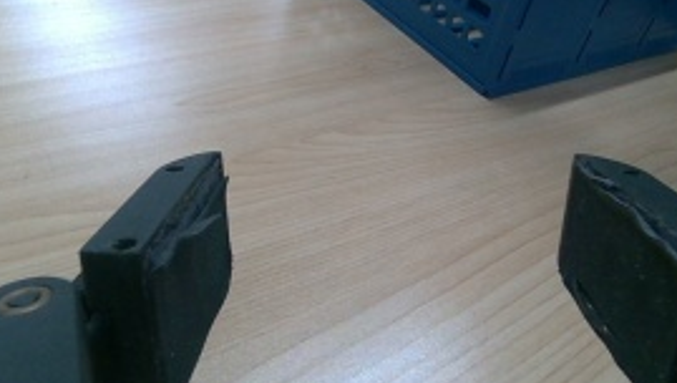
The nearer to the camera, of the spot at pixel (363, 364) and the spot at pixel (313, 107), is the spot at pixel (363, 364).
